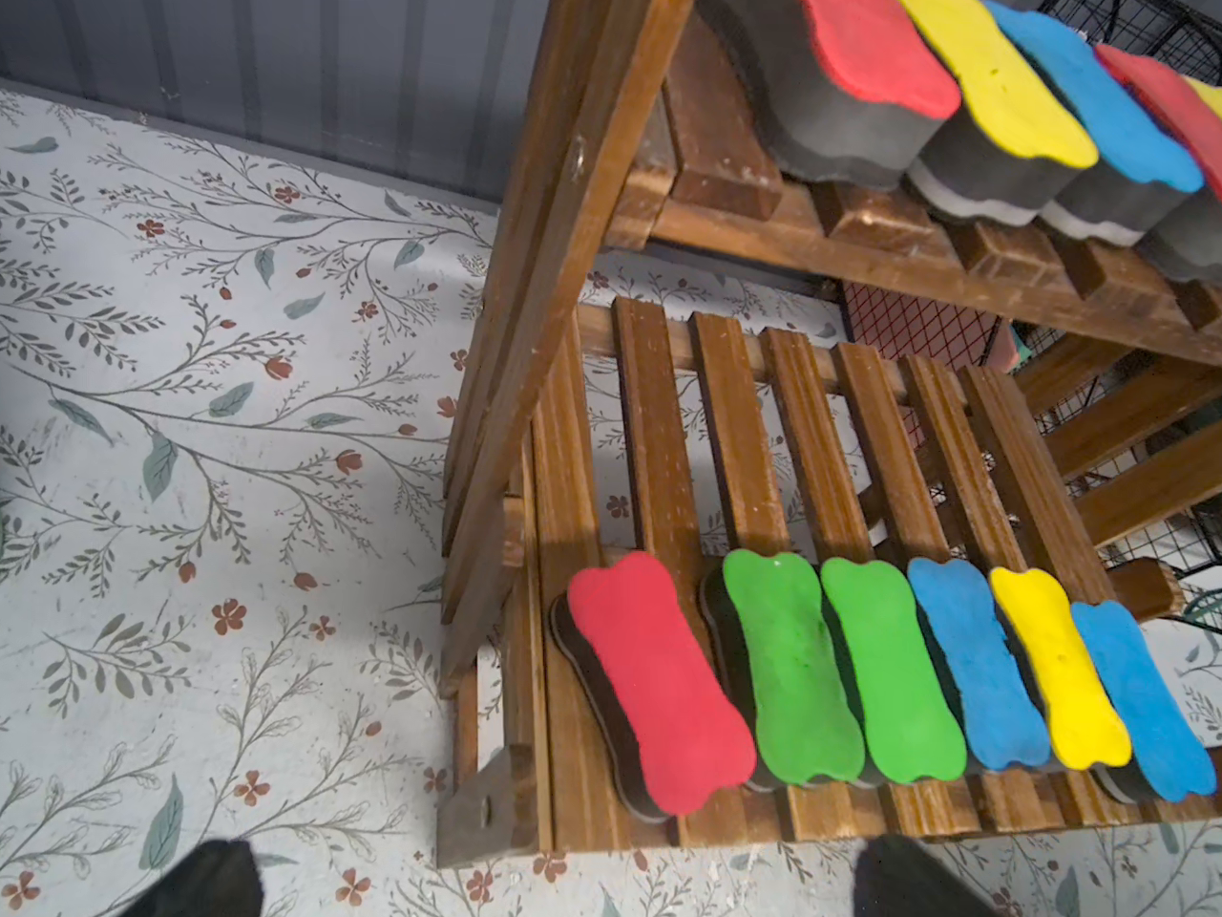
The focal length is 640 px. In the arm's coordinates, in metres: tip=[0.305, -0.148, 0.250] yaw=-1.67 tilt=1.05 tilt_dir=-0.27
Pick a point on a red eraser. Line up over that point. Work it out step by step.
Red eraser: pixel (696, 746)
Going straight down, the gripper lands at: (403, 909)
Offset right in the picture ≈ 0.063 m
Offset up in the picture ≈ 0.033 m
Picture right, in the arm's axes = (cos(yaw), sin(yaw)) = (cos(-1.67), sin(-1.67)) = (-0.099, -0.995)
Picture up, in the arm's axes = (-sin(yaw), cos(yaw)) = (0.995, -0.099)
Move = offset right × picture right + offset up × picture up = 0.063 × (-0.099, -0.995) + 0.033 × (0.995, -0.099) = (0.027, -0.066) m
Target = tip + move = (0.305, -0.148) + (0.027, -0.066) = (0.332, -0.214) m
Length of the move = √(0.027² + (-0.066)²) = 0.071 m
Lined up before the move (within 0.02 m)? 0.071 ≥ 0.02, so no
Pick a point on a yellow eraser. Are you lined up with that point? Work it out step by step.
Yellow eraser: pixel (1091, 737)
Going straight down, the gripper lands at: (403, 909)
Offset right in the picture ≈ 0.219 m
Offset up in the picture ≈ 0.045 m
Picture right, in the arm's axes = (cos(yaw), sin(yaw)) = (cos(-1.67), sin(-1.67)) = (-0.099, -0.995)
Picture up, in the arm's axes = (-sin(yaw), cos(yaw)) = (0.995, -0.099)
Move = offset right × picture right + offset up × picture up = 0.219 × (-0.099, -0.995) + 0.045 × (0.995, -0.099) = (0.023, -0.222) m
Target = tip + move = (0.305, -0.148) + (0.023, -0.222) = (0.328, -0.370) m
Length of the move = √(0.023² + (-0.222)²) = 0.223 m
Lined up (within 0.02 m)? 0.223 ≥ 0.02, so no
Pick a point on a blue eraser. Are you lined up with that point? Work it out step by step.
Blue eraser: pixel (1008, 734)
Going straight down, the gripper lands at: (403, 909)
Offset right in the picture ≈ 0.182 m
Offset up in the picture ≈ 0.044 m
Picture right, in the arm's axes = (cos(yaw), sin(yaw)) = (cos(-1.67), sin(-1.67)) = (-0.099, -0.995)
Picture up, in the arm's axes = (-sin(yaw), cos(yaw)) = (0.995, -0.099)
Move = offset right × picture right + offset up × picture up = 0.182 × (-0.099, -0.995) + 0.044 × (0.995, -0.099) = (0.026, -0.185) m
Target = tip + move = (0.305, -0.148) + (0.026, -0.185) = (0.331, -0.333) m
Length of the move = √(0.026² + (-0.185)²) = 0.187 m
Lined up (within 0.02 m)? 0.187 ≥ 0.02, so no
